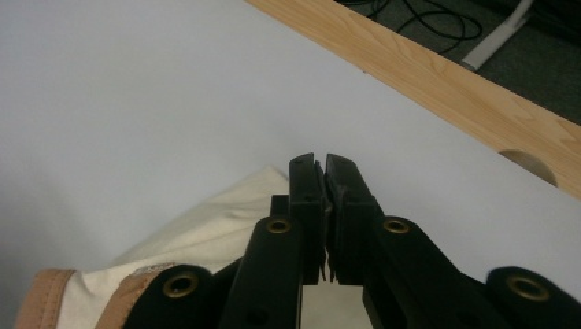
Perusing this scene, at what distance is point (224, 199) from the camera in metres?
0.202

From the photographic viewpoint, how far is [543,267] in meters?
0.180

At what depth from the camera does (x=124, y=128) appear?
234 mm

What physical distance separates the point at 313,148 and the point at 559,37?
165.6cm

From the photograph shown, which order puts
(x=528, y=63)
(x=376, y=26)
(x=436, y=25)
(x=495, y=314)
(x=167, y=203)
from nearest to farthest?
(x=495, y=314), (x=167, y=203), (x=376, y=26), (x=528, y=63), (x=436, y=25)

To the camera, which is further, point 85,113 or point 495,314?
point 85,113

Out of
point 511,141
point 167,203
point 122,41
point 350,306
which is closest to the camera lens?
point 350,306

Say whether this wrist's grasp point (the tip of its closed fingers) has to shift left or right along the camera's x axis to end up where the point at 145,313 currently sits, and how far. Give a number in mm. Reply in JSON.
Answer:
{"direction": "left", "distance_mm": 34}

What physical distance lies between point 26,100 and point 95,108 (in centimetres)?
6.2

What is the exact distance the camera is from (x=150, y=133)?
23.1 centimetres

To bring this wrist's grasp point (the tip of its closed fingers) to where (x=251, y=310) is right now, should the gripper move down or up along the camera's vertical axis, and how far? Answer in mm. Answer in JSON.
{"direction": "down", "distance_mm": 18}

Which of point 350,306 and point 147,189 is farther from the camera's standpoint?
point 147,189

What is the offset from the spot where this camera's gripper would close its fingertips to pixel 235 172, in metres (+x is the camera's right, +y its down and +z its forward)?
(-0.048, -0.001, 0.101)

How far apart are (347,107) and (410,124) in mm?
51

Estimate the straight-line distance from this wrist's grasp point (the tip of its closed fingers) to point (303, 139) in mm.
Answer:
119

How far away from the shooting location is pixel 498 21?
1342 millimetres

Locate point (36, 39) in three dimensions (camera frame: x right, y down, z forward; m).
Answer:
(-0.250, -0.123, 0.292)

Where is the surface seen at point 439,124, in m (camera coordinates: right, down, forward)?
(0.119, -0.032, 0.236)

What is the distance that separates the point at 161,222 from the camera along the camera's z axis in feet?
0.634

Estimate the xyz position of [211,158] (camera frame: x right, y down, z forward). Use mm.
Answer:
(-58, -4, 219)

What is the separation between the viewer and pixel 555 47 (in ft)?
4.117

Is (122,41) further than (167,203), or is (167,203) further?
(122,41)

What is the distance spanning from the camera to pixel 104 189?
206 mm

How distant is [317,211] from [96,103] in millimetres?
247

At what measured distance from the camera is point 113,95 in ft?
0.829

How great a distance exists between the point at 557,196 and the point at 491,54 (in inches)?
49.13

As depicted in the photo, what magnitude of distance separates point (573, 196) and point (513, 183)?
0.041 m
